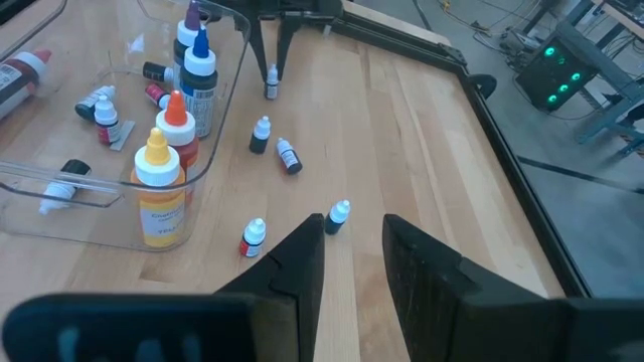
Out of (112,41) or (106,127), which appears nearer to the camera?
(106,127)

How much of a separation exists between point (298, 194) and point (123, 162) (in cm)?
17.4

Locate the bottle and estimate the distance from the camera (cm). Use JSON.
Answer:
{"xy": [272, 89], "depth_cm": 43.7}

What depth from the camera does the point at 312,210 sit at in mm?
351

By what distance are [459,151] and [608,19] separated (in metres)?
3.89

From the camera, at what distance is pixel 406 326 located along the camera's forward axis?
0.09 metres

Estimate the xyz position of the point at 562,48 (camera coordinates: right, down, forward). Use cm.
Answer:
(224.5, -122.7, 301.4)

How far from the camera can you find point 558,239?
0.45 m

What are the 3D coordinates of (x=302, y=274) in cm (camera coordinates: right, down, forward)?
(-0.4, 1.9, 6.7)

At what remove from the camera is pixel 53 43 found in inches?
14.78

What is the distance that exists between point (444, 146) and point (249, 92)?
1.020 ft

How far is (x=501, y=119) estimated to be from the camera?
2.68 meters

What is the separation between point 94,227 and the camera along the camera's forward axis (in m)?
0.26

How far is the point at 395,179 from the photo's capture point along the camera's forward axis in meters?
0.43

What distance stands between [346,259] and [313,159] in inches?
5.24

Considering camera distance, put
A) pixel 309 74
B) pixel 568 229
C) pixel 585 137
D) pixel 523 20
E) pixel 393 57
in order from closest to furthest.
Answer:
pixel 309 74, pixel 393 57, pixel 568 229, pixel 585 137, pixel 523 20

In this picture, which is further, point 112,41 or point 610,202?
point 610,202

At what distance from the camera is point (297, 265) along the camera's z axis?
70 mm
